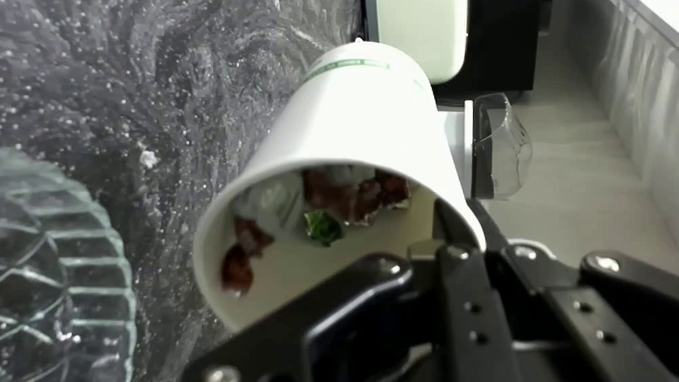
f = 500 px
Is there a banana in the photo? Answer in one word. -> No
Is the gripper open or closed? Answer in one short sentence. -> The gripper is closed around an object.
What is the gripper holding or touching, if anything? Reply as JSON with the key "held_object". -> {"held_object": "white cup"}
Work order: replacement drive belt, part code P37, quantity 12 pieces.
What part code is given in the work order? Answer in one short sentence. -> The part code is P37.
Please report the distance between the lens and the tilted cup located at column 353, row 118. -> Its depth is about 15.1 centimeters.
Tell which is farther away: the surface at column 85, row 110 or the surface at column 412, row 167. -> The more distant is the surface at column 85, row 110.
